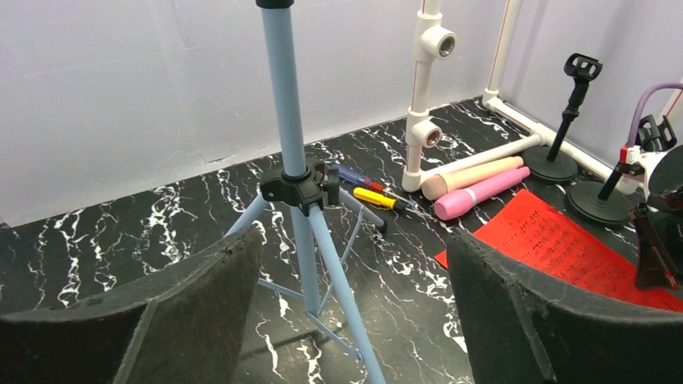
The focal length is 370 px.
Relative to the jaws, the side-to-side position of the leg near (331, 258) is 0.9 inches to the left.
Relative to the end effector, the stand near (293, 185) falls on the left.
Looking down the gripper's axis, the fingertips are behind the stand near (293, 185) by 4.9 inches.
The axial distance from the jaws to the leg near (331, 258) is 3.2 inches.
